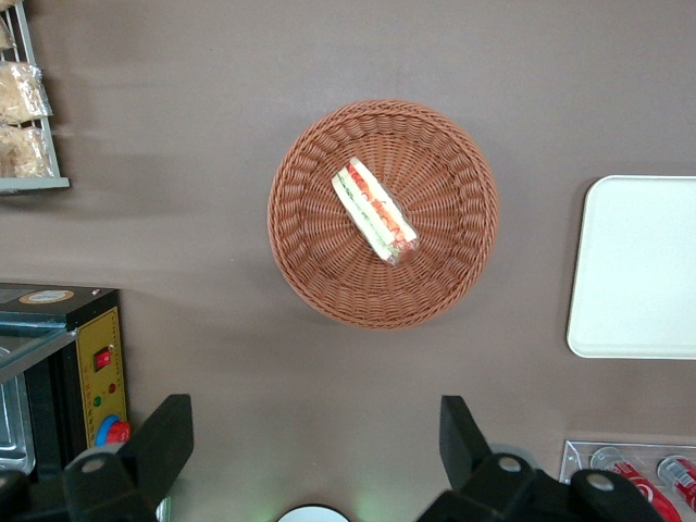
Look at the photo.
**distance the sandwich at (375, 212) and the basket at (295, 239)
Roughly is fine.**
approx. 14 centimeters

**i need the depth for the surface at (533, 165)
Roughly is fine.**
approx. 57 centimeters

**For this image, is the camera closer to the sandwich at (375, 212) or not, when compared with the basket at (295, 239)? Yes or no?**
yes

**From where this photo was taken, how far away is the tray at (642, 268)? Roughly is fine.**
approx. 60 centimeters

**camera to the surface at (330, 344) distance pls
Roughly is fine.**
approx. 63 centimeters

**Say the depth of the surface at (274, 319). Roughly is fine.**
approx. 63 centimeters

